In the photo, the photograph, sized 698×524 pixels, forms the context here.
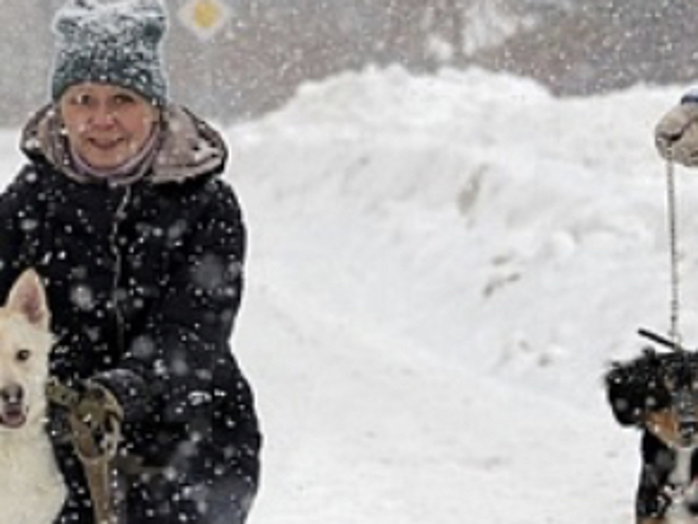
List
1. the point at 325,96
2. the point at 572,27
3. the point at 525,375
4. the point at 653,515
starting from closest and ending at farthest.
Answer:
the point at 653,515 → the point at 525,375 → the point at 325,96 → the point at 572,27

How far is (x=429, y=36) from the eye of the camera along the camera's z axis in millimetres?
77083

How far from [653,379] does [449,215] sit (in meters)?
23.1

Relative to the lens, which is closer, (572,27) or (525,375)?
(525,375)

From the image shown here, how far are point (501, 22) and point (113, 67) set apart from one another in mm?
68098

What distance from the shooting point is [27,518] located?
9.96 metres

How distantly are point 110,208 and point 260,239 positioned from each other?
2801cm

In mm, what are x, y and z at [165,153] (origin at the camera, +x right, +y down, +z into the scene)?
(-473, -280, 11229)

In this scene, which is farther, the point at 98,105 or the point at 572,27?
the point at 572,27

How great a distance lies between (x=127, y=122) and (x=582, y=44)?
2369 inches

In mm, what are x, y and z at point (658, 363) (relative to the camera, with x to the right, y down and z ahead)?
(745, 243, 10542)

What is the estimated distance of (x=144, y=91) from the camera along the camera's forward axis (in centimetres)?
1100

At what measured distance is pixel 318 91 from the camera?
198 ft

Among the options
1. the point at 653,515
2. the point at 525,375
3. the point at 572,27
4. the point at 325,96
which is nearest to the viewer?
the point at 653,515

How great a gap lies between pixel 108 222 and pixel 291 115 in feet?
158

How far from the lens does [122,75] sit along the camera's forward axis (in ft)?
35.7

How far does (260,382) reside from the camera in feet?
74.9

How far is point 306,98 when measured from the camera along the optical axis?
60.3m

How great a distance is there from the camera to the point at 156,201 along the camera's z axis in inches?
442

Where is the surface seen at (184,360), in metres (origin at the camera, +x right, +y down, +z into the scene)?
(-0.41, 0.25, 10.98)

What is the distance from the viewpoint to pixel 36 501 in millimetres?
10018

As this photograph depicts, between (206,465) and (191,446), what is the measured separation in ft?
0.24
